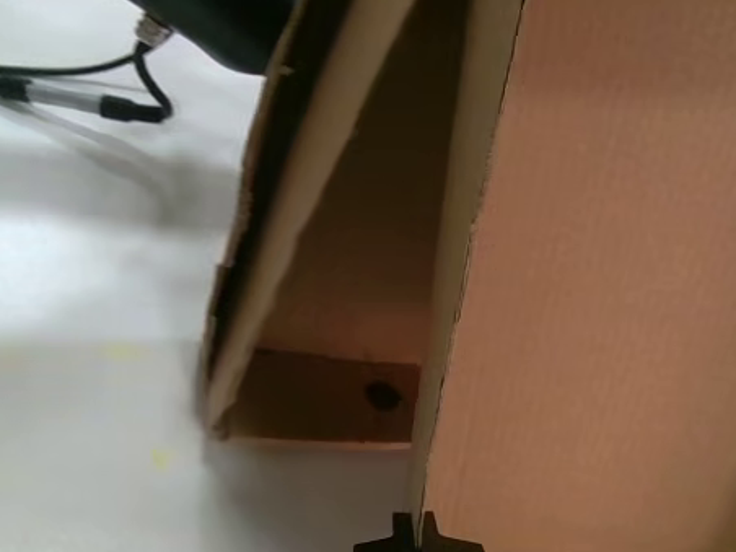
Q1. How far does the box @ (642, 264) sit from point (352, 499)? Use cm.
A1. 14.6 cm

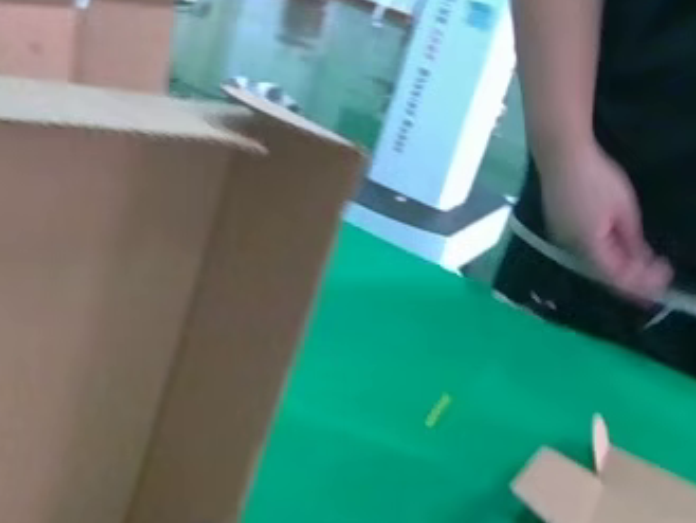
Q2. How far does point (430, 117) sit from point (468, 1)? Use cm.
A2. 37.2 cm

